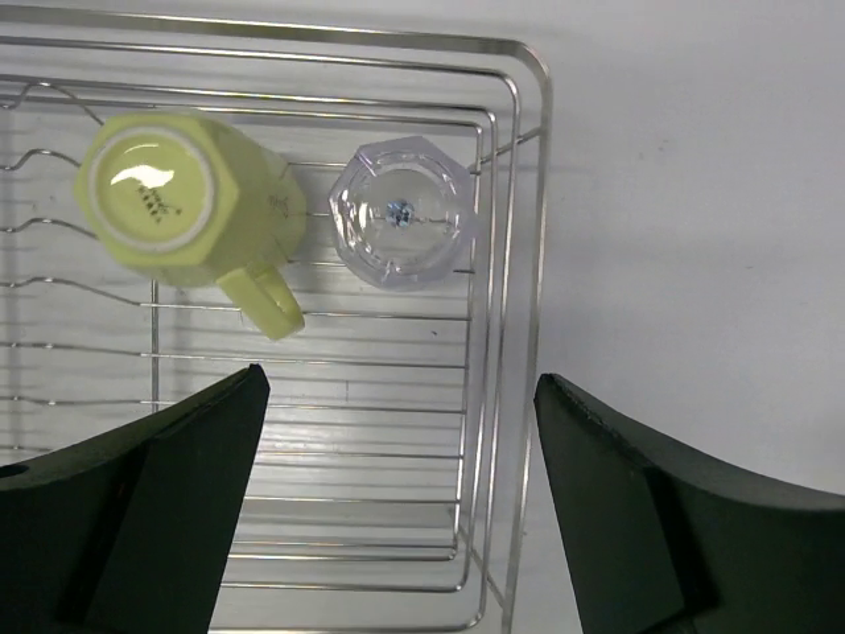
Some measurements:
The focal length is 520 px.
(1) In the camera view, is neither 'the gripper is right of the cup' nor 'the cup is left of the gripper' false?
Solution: yes
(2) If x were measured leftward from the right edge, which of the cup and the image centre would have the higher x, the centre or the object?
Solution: the object
